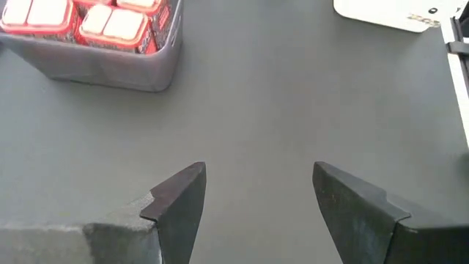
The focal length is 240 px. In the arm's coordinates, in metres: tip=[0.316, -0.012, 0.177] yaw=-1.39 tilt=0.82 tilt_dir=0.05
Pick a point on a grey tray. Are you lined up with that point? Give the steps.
Grey tray: pixel (67, 61)
Where the gripper would land if it went straight down: (224, 221)
Offset right in the picture ≈ -0.193 m
Offset up in the picture ≈ 0.167 m
Picture right, in the arm's axes = (cos(yaw), sin(yaw)) = (cos(-1.39), sin(-1.39)) = (0.180, -0.984)
Picture up, in the arm's axes = (-sin(yaw), cos(yaw)) = (0.984, 0.180)
Move = offset right · picture right + offset up · picture up = -0.193 · (0.180, -0.984) + 0.167 · (0.984, 0.180) = (0.130, 0.220) m
Goal = tip + move = (0.316, -0.012) + (0.130, 0.220) = (0.446, 0.208) m
Distance to move = √(0.130² + 0.220²) = 0.256 m
Lined up (within 0.02 m)? 0.256 ≥ 0.02, so no
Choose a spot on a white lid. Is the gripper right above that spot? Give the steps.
White lid: pixel (126, 19)
Where the gripper would land if it went straight down: (224, 221)
Offset right in the picture ≈ -0.123 m
Offset up in the picture ≈ 0.199 m
Picture right, in the arm's axes = (cos(yaw), sin(yaw)) = (cos(-1.39), sin(-1.39)) = (0.180, -0.984)
Picture up, in the arm's axes = (-sin(yaw), cos(yaw)) = (0.984, 0.180)
Move = offset right · picture right + offset up · picture up = -0.123 · (0.180, -0.984) + 0.199 · (0.984, 0.180) = (0.174, 0.157) m
Goal = tip + move = (0.316, -0.012) + (0.174, 0.157) = (0.490, 0.145) m
Distance to move = √(0.174² + 0.157²) = 0.234 m
Lined up (within 0.02 m)? 0.234 ≥ 0.02, so no
